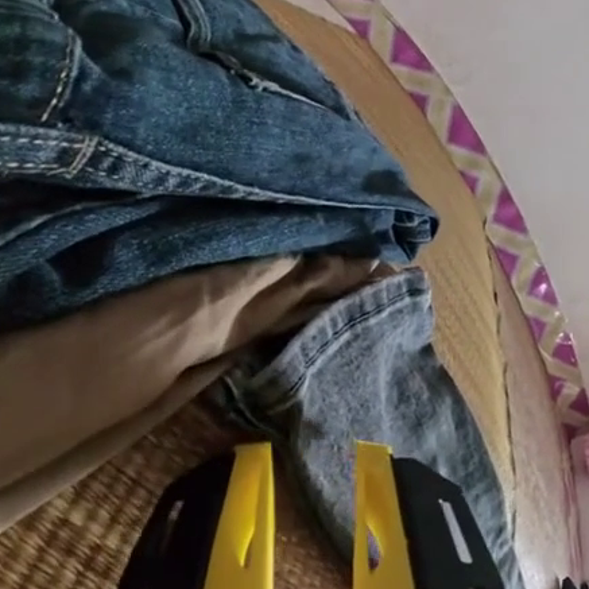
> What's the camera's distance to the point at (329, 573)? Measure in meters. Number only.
0.178
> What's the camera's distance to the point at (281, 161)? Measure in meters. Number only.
0.196
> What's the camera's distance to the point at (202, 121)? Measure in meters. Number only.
0.151
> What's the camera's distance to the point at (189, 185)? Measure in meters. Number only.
0.150
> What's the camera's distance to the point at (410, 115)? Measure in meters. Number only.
1.310
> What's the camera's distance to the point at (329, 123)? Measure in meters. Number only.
0.240
